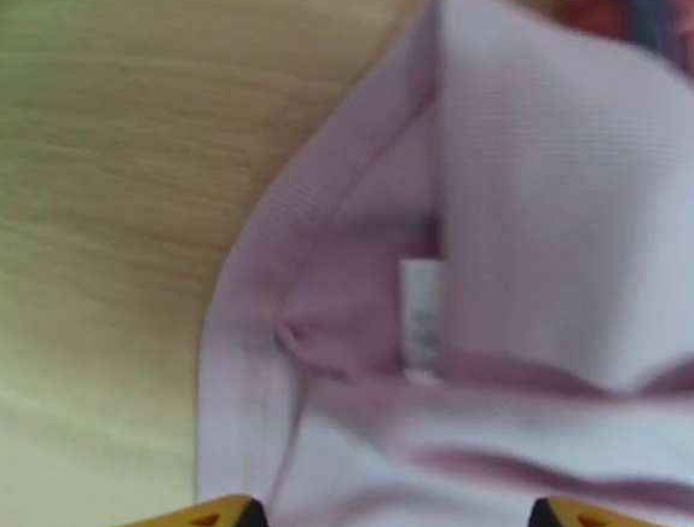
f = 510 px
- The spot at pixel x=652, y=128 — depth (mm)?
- 103 mm
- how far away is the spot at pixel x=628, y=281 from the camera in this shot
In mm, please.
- 112 mm
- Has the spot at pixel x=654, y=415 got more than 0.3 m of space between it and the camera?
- No
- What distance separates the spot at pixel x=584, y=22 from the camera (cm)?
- 12.9 cm
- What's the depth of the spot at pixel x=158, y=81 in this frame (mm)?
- 130 mm
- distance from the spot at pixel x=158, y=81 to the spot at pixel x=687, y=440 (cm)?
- 20.1 cm
